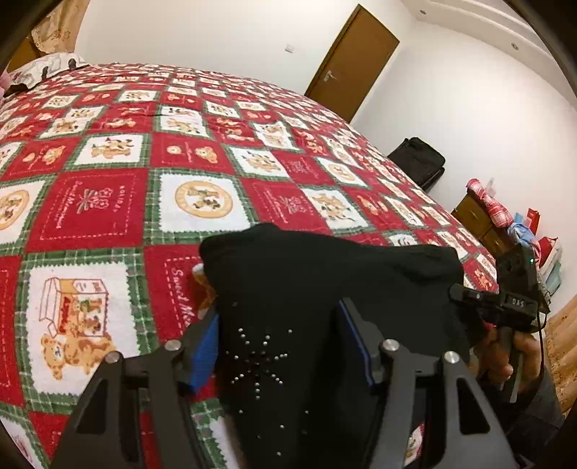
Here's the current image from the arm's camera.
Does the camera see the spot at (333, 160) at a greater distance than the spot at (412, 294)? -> Yes.
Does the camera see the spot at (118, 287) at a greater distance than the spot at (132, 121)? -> No.
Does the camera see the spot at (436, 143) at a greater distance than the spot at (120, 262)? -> Yes.
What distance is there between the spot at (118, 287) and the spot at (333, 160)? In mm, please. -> 432
